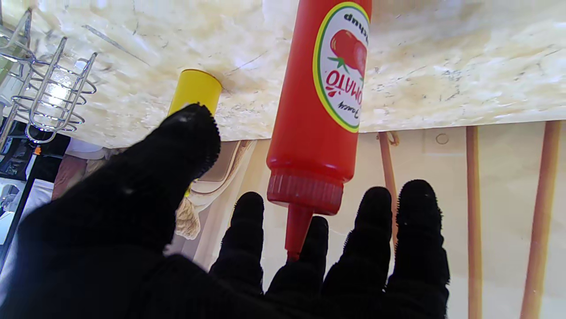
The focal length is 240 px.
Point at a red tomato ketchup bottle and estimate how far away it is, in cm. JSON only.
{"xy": [318, 102], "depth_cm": 11.5}
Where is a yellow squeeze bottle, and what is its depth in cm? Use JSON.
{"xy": [194, 89], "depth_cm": 25.7}
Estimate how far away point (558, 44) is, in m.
0.155
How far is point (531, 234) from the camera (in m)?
0.241
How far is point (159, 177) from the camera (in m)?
0.061
